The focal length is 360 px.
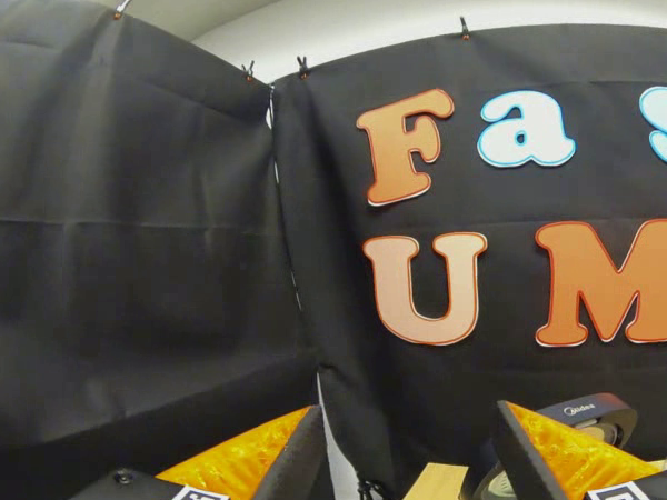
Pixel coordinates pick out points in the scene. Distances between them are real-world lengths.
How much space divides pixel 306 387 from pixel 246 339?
0.25 m

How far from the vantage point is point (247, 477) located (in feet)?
0.29

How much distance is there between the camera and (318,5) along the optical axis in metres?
1.11

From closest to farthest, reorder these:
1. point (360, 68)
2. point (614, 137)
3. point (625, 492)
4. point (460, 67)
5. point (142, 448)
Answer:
1. point (625, 492)
2. point (142, 448)
3. point (614, 137)
4. point (460, 67)
5. point (360, 68)

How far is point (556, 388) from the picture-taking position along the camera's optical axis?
614mm

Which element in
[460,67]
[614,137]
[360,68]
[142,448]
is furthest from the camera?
[360,68]

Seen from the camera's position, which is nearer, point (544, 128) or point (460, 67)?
point (544, 128)

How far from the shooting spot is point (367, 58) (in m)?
0.91

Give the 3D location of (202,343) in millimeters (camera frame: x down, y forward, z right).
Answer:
(212, 672, -275)

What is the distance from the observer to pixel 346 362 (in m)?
0.94

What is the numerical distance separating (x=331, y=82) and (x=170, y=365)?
3.074ft

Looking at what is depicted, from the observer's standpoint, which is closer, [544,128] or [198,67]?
[544,128]

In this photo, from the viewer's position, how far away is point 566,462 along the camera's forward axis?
2.91 inches

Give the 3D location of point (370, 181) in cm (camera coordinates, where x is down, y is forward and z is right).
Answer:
(-19.6, 87.5, 9.0)

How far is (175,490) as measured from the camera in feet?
0.23

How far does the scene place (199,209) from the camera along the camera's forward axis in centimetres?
75.8

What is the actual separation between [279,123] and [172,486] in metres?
1.10

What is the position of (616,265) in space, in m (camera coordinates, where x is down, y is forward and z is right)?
(0.032, 0.552, 0.568)

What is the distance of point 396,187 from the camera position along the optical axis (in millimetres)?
834

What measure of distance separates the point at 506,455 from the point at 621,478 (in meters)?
0.06

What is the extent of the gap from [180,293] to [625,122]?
1.04 meters

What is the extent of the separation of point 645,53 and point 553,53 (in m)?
0.27

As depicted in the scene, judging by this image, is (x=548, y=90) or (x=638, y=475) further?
(x=548, y=90)
